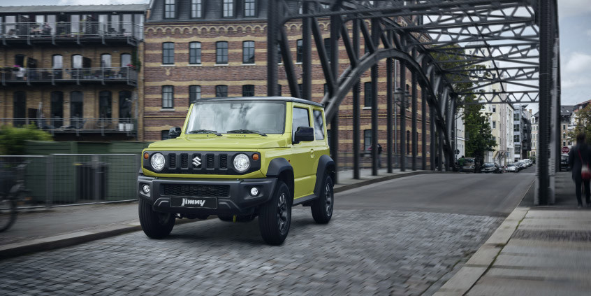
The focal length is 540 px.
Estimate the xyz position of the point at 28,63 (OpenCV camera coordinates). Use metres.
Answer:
(-18.94, -6.01, 38.22)

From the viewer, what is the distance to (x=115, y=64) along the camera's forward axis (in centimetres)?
3822

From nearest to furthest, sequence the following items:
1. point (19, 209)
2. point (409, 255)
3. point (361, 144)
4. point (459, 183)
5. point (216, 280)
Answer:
point (216, 280), point (409, 255), point (19, 209), point (459, 183), point (361, 144)

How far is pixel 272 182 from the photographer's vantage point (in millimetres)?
6816

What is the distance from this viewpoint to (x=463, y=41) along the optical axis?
26562 millimetres

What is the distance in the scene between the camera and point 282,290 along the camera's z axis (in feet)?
15.9

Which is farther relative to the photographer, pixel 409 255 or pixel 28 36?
pixel 28 36

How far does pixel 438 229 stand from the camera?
8.73 meters

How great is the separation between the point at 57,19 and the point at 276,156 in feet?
124

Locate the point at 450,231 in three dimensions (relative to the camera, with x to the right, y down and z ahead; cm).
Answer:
(247, 132, 857)

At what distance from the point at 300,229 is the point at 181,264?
3107 mm

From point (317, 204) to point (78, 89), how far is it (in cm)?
3352

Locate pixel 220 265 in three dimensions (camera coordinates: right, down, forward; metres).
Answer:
(-0.82, 1.28, 5.84)

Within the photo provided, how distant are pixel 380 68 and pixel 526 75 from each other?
35.2ft

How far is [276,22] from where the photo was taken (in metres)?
14.8

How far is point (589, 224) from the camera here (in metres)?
8.59

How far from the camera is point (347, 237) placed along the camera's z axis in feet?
25.8

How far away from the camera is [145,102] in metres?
38.2

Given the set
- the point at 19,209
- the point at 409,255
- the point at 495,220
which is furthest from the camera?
the point at 495,220

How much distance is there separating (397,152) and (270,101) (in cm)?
3283

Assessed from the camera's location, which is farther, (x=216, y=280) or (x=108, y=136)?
(x=108, y=136)

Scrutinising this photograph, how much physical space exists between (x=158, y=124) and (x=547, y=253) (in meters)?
34.4

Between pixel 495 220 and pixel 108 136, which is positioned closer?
pixel 495 220
